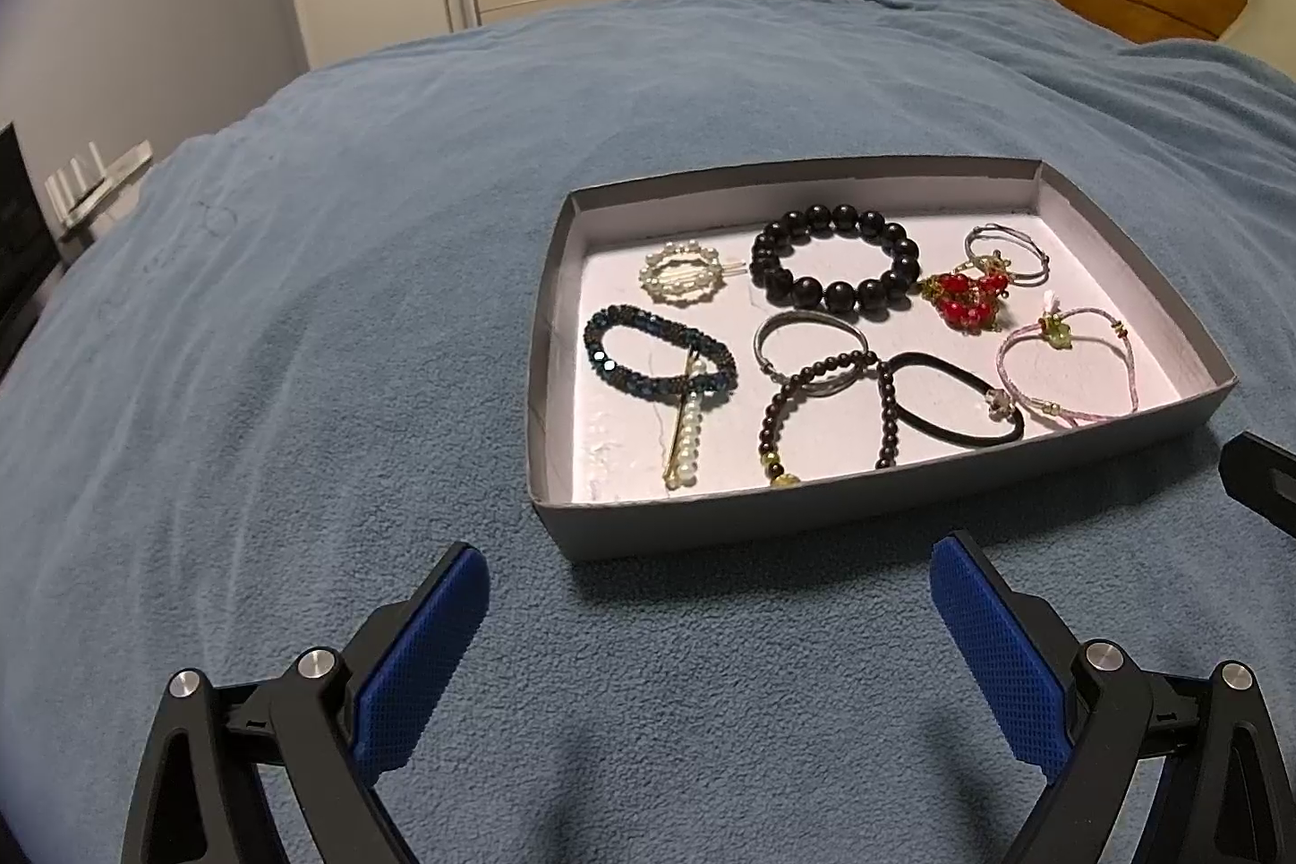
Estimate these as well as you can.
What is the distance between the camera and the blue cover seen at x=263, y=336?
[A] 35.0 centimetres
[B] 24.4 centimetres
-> B
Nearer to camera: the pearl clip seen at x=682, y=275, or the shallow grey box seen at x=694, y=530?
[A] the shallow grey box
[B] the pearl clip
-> A
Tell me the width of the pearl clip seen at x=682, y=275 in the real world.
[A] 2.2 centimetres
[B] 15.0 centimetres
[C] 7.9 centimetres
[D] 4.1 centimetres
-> D
